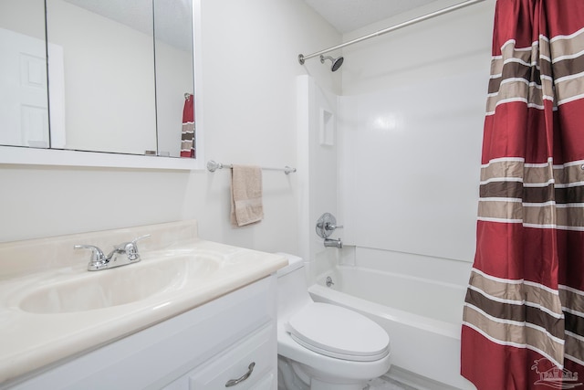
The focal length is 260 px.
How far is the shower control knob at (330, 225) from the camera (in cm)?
195.6
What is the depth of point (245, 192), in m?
1.341
